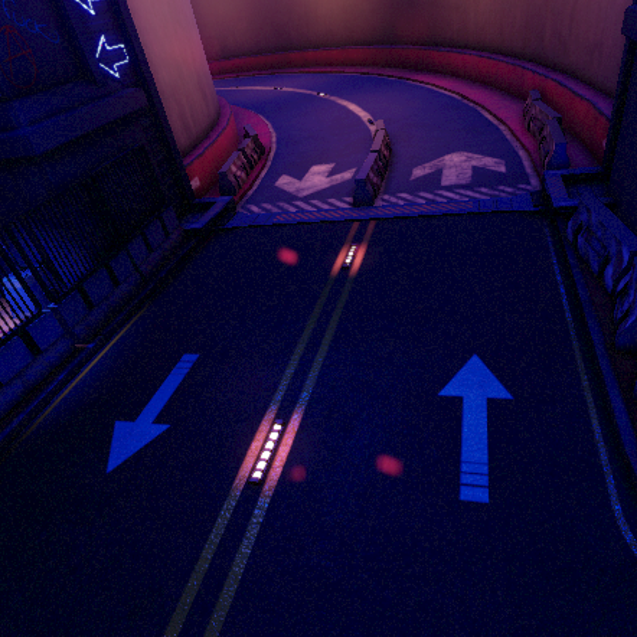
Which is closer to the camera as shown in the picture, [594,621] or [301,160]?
[594,621]

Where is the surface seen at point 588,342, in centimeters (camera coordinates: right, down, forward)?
(462, 43, 773)

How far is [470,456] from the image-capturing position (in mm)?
6308

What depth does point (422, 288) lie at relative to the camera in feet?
32.9

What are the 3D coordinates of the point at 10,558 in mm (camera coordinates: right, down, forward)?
(-4269, 3352, 6336)

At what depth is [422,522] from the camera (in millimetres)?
5634

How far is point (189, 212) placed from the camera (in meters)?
16.2

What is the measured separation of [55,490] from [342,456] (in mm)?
4557

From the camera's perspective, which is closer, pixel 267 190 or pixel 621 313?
pixel 621 313

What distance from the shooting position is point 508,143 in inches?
663

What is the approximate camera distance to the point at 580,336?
7889 millimetres

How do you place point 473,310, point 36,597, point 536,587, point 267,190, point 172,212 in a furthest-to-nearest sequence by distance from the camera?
point 267,190, point 172,212, point 473,310, point 36,597, point 536,587

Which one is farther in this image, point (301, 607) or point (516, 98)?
point (516, 98)

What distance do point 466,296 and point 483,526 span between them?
5158 mm

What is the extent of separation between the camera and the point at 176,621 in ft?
17.1

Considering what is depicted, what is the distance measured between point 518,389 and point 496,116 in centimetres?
1617

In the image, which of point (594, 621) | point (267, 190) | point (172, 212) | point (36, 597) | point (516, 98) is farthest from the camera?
point (516, 98)

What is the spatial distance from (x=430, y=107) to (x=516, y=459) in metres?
21.2

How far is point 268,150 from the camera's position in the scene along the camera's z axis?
21380mm

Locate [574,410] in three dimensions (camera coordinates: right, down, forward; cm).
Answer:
(378, 137, 663)

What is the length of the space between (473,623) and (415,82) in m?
30.3

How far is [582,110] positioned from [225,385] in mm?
14400

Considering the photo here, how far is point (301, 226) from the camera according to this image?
1397 cm
